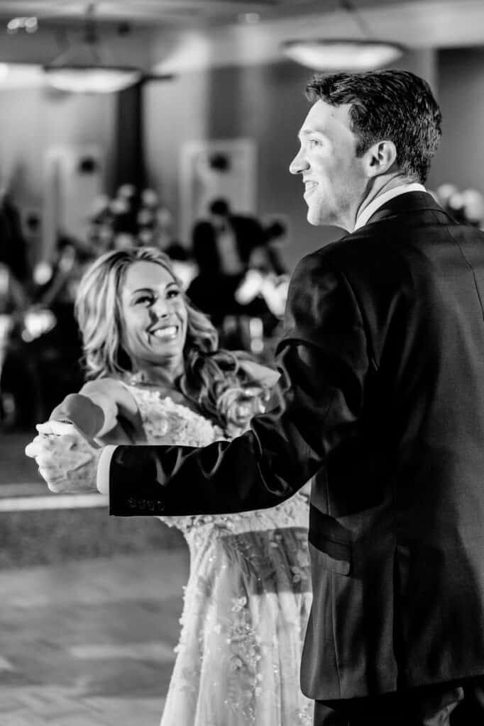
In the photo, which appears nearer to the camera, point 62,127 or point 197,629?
point 197,629

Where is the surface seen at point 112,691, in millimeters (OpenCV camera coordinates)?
(-390, 990, 3975)

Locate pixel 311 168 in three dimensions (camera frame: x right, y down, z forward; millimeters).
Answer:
(92, -258, 1752)

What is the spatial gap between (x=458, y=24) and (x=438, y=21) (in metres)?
0.17

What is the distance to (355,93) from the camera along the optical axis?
172cm

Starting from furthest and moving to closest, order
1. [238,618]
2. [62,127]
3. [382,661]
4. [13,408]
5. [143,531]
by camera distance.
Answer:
1. [62,127]
2. [13,408]
3. [143,531]
4. [238,618]
5. [382,661]

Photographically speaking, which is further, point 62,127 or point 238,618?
point 62,127

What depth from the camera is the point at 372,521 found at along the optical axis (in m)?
1.66

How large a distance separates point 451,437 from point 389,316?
0.58ft

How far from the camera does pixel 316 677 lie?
5.67 ft

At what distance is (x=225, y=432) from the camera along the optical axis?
2799 millimetres

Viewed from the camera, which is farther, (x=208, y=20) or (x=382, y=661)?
(x=208, y=20)

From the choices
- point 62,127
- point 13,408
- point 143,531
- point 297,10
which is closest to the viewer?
point 143,531

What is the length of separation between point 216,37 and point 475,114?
8.94ft

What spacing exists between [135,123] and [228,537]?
11.7m

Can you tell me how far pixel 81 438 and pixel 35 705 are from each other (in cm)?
234

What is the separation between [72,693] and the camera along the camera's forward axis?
3.96m

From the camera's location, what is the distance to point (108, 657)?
433 cm

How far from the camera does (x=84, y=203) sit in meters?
14.0

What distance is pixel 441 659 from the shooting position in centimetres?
166

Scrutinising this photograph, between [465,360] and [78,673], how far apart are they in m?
2.78

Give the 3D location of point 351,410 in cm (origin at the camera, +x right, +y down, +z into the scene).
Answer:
(13, 6, 160)

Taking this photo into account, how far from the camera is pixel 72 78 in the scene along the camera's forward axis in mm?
10078
